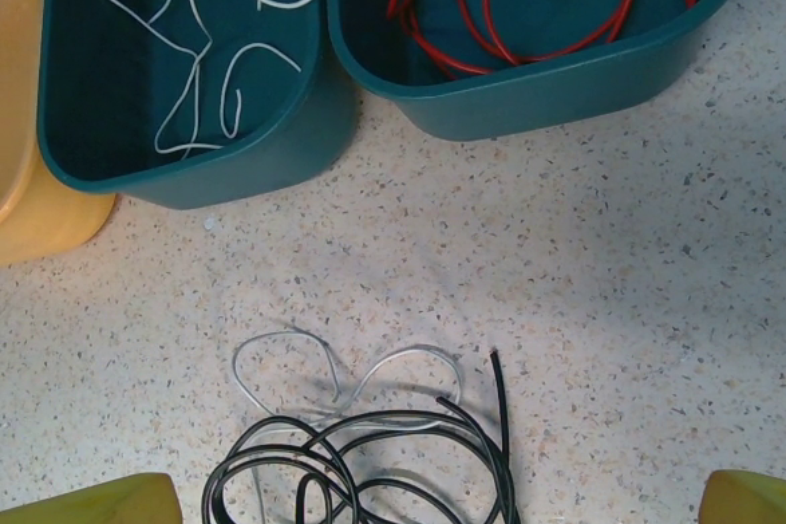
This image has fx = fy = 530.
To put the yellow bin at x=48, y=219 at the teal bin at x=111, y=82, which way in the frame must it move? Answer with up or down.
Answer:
up
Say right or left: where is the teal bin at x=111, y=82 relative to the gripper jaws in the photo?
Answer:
left
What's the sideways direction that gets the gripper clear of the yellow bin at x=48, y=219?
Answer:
right
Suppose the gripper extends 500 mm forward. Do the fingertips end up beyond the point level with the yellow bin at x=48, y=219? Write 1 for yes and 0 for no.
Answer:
1
